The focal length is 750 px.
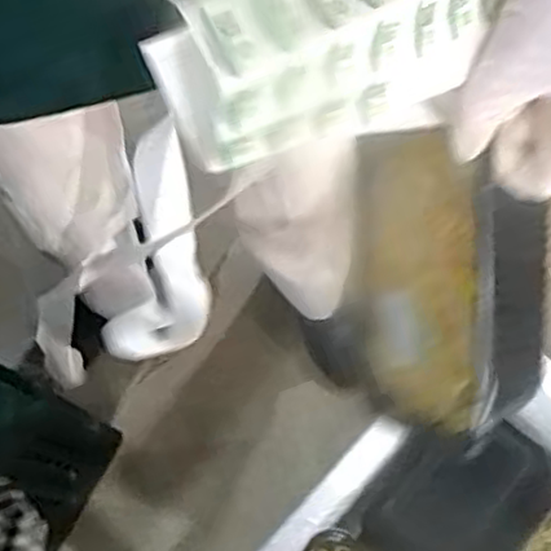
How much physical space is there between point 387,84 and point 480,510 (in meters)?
0.547

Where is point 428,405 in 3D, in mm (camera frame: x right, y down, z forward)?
(85, 72, 406)

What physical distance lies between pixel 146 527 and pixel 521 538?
563 millimetres

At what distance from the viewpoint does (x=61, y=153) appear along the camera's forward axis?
2.375ft

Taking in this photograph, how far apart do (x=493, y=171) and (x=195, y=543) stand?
0.828 metres

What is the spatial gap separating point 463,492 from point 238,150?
555mm

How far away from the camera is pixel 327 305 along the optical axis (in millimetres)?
1056

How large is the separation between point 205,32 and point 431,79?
11.0 centimetres

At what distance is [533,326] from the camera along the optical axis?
1.305 feet

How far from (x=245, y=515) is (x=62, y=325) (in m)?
0.359

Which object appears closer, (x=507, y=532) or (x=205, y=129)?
(x=205, y=129)

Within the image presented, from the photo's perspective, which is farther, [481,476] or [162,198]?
[481,476]

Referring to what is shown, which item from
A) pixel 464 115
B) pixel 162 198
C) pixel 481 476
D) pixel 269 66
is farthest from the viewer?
pixel 481 476

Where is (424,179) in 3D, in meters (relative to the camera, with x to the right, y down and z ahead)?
(0.080, -0.050, 0.405)

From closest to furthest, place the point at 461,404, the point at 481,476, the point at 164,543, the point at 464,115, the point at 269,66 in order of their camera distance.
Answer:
the point at 269,66, the point at 464,115, the point at 461,404, the point at 481,476, the point at 164,543

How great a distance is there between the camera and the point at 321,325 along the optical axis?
1.155 meters

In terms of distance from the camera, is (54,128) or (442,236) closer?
(442,236)

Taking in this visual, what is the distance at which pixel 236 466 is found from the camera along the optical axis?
43.08 inches

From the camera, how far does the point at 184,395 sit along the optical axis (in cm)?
115.8

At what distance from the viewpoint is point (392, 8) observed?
0.290 meters

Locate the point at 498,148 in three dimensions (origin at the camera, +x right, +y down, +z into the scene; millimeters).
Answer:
(104, -58, 351)

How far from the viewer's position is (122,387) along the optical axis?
1161 millimetres

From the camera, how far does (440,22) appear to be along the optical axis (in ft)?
1.017
